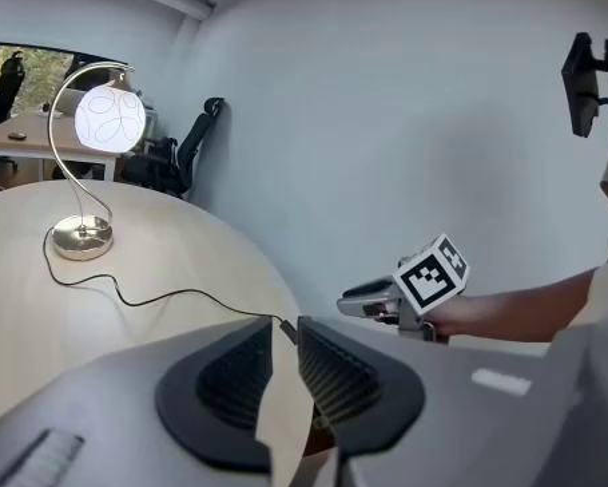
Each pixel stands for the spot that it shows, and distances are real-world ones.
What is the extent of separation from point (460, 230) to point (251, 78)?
148.2 cm

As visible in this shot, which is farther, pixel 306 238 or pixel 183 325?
pixel 306 238

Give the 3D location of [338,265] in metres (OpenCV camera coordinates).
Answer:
(0.146, 0.093, 0.852)

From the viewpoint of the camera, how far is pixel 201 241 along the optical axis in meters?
0.557

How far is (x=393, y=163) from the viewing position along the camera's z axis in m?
0.685

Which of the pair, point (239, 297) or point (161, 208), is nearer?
point (239, 297)

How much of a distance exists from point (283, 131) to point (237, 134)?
17.69 inches

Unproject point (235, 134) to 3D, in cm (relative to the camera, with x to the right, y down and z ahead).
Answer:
(-46.0, -75.3, 121.7)

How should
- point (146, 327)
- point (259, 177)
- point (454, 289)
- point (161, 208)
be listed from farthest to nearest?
point (259, 177), point (161, 208), point (146, 327), point (454, 289)

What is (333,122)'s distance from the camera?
801 mm

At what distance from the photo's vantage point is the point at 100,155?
622 mm

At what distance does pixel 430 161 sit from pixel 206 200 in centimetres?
151.4

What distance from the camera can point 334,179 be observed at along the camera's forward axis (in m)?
0.830

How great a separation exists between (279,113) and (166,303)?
1066 mm

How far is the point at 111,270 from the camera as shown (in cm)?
31.8

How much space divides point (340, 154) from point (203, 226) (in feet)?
2.019

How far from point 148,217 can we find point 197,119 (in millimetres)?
1357

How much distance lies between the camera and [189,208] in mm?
663

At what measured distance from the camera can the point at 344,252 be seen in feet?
2.729

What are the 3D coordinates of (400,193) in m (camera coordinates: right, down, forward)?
(0.347, -0.172, 0.684)

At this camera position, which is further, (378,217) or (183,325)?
(378,217)

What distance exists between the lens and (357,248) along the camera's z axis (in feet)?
2.616

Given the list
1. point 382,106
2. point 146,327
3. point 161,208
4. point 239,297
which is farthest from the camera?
point 382,106
